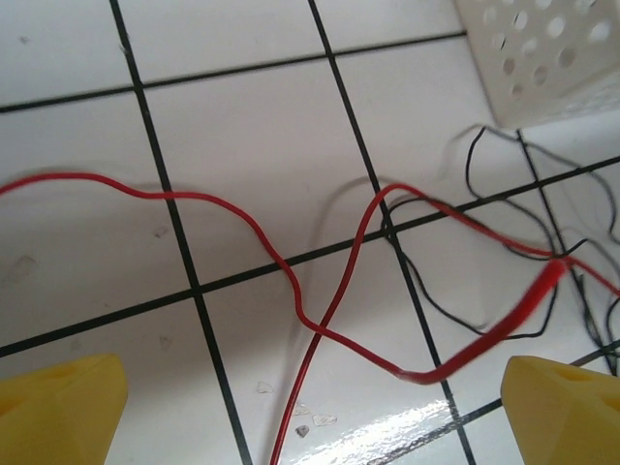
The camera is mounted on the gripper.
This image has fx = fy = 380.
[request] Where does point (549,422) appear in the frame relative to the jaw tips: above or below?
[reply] below
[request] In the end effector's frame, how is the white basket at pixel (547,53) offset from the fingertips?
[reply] right by 11.1 centimeters / up by 6.9 centimeters / forward by 13.0 centimeters
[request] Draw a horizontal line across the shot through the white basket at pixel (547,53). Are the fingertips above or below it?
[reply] below
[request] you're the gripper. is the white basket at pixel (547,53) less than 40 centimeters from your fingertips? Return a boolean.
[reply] true
